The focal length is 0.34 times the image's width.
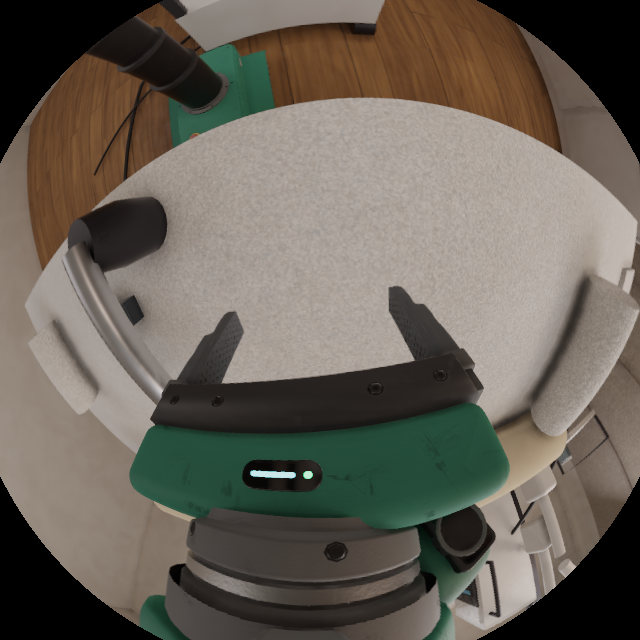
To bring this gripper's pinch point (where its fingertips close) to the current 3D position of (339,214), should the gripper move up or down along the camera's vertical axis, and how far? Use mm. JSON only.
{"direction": "up", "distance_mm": 103}

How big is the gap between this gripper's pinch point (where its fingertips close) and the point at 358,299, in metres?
0.117

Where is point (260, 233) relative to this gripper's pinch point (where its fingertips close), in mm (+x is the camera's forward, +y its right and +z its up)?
(61, -59, 87)

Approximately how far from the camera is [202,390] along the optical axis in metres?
0.067

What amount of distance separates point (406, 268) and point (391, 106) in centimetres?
19.4

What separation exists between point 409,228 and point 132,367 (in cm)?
31.9

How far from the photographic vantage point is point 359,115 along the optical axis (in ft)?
0.479

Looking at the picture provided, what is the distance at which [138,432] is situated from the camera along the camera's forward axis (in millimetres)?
510

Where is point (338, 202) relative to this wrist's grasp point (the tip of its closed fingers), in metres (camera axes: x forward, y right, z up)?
(0.046, 0.025, 0.114)

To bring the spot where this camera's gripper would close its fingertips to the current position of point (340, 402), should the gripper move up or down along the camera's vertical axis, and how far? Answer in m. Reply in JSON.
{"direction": "down", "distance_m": 0.030}

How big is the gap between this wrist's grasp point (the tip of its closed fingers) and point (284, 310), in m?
0.117

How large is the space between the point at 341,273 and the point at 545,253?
1.203 ft

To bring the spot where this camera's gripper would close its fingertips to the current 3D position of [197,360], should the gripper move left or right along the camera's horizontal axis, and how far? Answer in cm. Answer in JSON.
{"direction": "left", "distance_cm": 6.1}

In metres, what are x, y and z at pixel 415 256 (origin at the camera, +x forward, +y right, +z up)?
(0.227, 0.112, 0.074)

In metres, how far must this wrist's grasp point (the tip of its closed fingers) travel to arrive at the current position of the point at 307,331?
0.129

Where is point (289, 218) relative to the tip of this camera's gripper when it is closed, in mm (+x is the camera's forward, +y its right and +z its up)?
(54, -26, 100)

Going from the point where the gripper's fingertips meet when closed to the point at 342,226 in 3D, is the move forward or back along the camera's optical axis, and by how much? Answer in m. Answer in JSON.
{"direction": "forward", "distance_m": 0.059}

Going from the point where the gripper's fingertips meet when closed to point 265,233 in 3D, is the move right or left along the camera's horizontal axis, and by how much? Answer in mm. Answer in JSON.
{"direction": "left", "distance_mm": 53}

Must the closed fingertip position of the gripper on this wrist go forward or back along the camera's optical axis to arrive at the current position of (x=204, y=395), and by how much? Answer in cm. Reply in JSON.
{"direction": "back", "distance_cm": 8.8}

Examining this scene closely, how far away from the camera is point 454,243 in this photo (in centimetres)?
21.6
